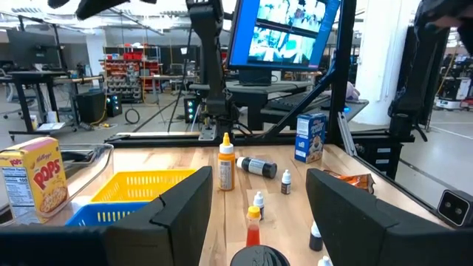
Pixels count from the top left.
Tell me the sideways offset of the yellow cereal box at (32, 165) relative to the end effector.
Left: 11.8 inches.
how much further forward from fingertips to the yellow cereal box
7.8 inches.
